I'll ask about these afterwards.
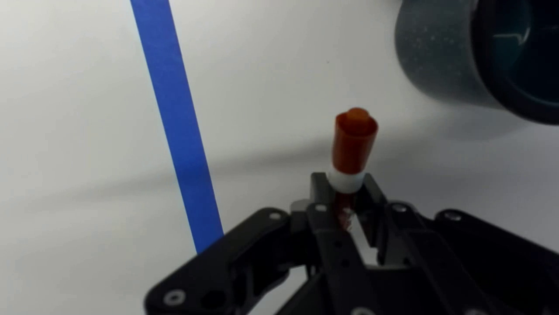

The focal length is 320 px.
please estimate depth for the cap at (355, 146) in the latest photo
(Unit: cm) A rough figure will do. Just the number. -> 13
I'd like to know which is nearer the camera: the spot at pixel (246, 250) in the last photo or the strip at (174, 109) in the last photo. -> spot at pixel (246, 250) in the last photo
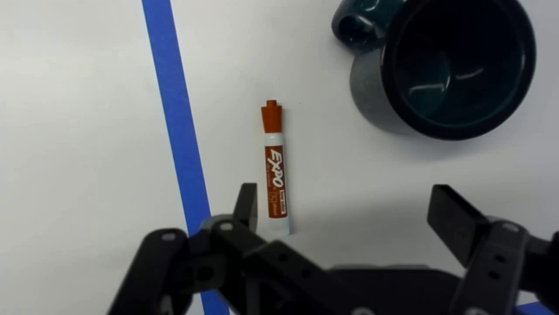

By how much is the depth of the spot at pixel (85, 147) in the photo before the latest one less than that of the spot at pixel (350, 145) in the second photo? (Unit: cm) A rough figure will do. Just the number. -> 8
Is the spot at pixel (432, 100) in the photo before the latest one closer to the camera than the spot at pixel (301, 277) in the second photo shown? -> no
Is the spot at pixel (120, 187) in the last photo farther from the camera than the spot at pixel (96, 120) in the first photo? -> yes
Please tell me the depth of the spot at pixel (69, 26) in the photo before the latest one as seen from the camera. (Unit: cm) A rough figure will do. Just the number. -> 20
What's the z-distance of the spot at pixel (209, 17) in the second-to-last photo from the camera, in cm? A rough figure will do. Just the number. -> 20
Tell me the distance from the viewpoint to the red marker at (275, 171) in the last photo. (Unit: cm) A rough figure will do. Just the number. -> 28
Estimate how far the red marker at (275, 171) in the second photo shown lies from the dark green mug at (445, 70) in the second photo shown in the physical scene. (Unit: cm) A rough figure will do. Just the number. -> 17
